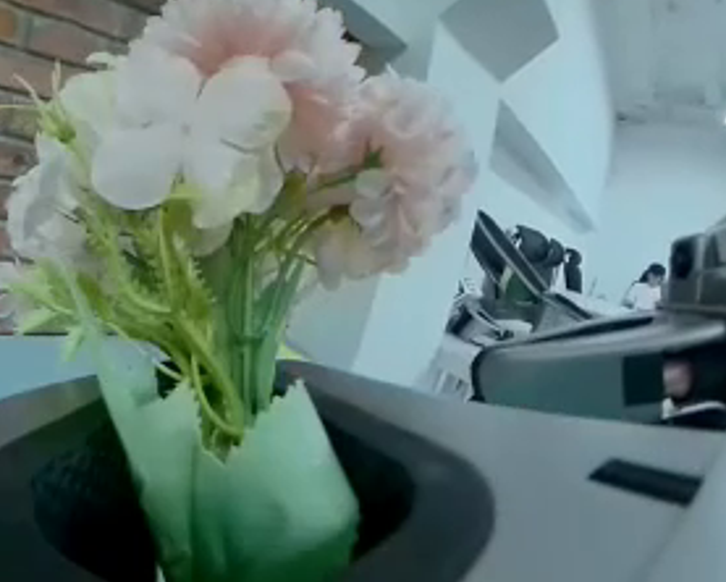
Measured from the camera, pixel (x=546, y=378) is 17 centimeters away.
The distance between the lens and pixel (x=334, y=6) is 60 centimeters.
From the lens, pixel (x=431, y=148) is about 9 centimeters away.
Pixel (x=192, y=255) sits 8 centimeters from the camera.
